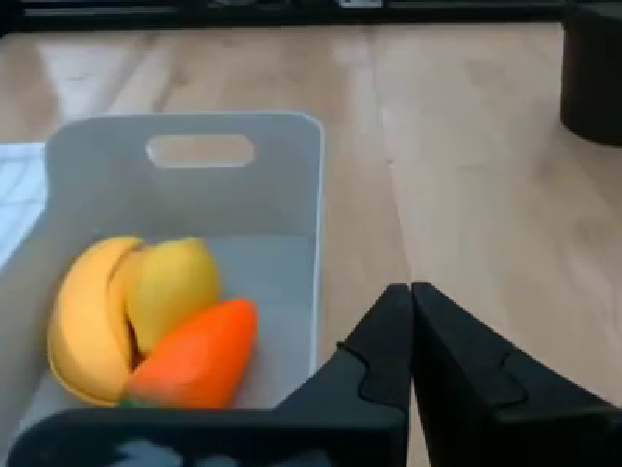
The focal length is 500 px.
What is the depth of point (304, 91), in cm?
47.0
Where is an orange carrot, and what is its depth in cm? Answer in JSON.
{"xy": [188, 377], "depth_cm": 19.7}
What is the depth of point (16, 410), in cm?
20.3
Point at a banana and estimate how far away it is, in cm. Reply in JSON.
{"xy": [92, 349], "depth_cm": 21.4}
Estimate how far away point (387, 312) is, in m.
0.087
